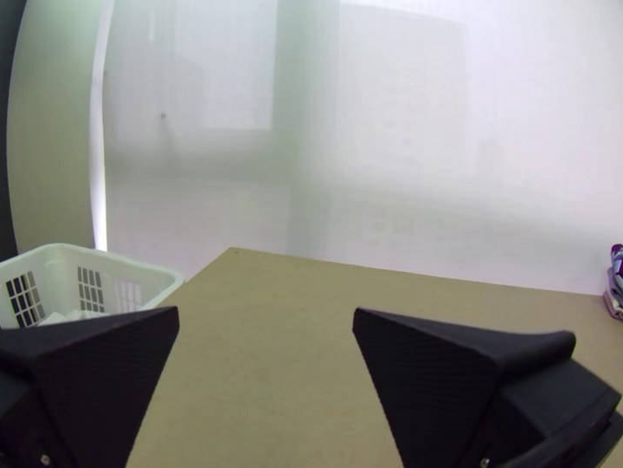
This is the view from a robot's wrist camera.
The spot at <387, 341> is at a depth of 3.4 inches.
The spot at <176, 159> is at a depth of 24.0 inches.
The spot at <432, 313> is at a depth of 16.3 inches.
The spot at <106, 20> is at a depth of 20.0 inches.
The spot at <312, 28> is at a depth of 20.2 inches.
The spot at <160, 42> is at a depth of 21.0 inches.
